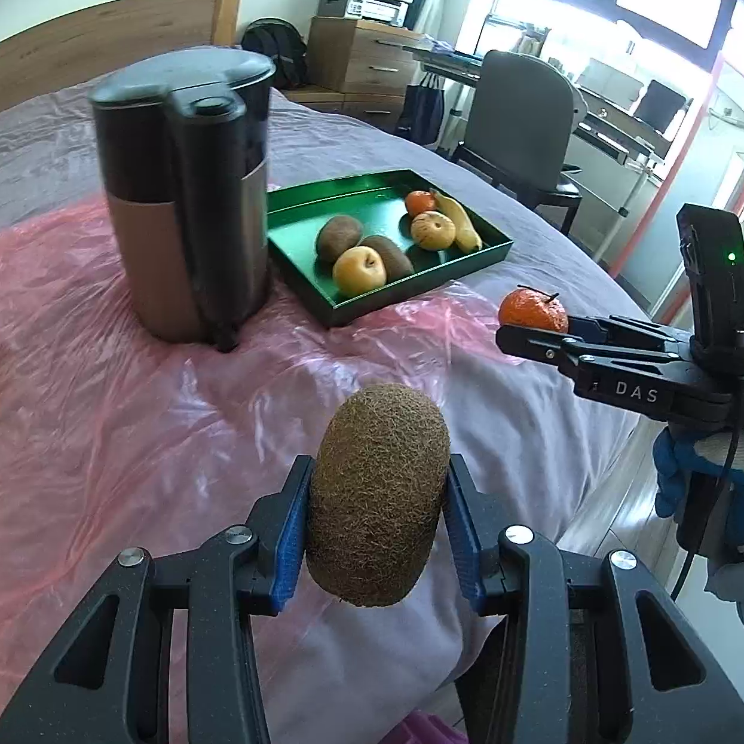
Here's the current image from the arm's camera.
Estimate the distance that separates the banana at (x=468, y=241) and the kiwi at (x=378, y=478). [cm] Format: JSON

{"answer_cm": 39.7}

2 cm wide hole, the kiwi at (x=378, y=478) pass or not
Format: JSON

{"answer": false}

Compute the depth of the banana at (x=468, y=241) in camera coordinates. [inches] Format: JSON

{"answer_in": 16.7}

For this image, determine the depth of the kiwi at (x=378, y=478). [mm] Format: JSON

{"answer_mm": 93}

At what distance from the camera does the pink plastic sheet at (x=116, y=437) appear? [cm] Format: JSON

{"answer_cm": 22.1}

